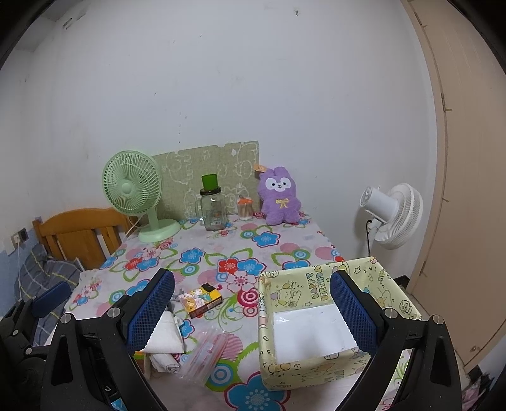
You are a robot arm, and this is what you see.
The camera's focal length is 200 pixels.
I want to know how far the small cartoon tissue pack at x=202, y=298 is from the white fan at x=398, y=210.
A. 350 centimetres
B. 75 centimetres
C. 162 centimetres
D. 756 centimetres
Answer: B
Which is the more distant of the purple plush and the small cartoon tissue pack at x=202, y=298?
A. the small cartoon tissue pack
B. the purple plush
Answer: B
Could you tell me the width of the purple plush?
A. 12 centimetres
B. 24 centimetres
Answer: A
